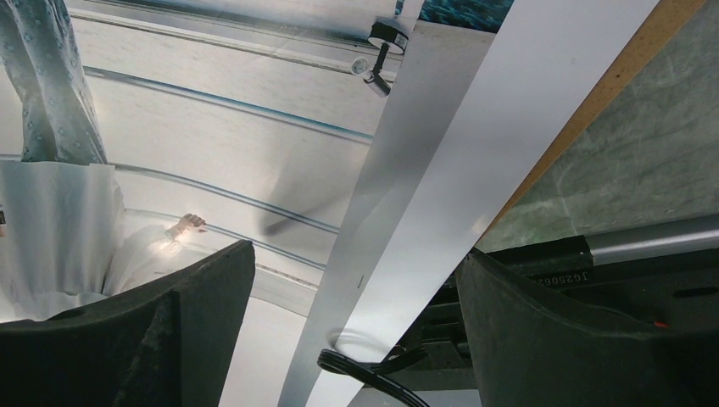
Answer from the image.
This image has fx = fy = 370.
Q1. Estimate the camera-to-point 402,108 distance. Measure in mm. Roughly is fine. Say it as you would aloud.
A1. One hundred six millimetres

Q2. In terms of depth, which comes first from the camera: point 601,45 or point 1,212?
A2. Point 601,45

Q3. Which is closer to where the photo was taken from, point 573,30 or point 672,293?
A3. Point 573,30

